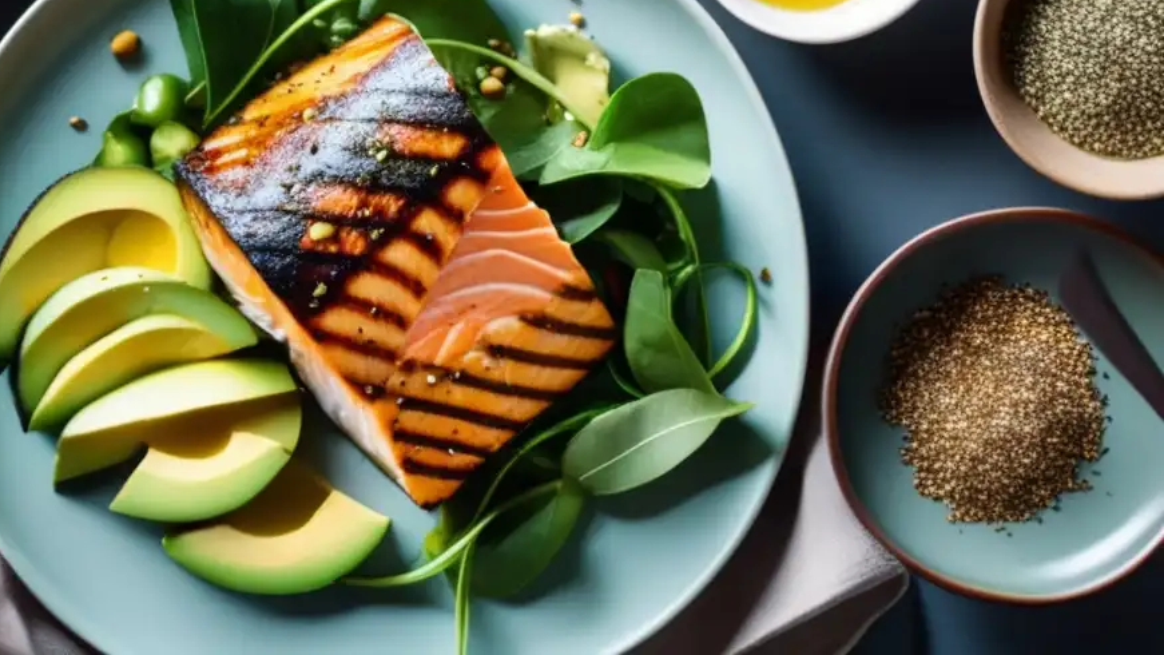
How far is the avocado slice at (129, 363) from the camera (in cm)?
57.2
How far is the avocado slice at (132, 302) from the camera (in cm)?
57.0
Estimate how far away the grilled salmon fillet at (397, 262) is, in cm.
55.2
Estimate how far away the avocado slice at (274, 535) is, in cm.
57.1
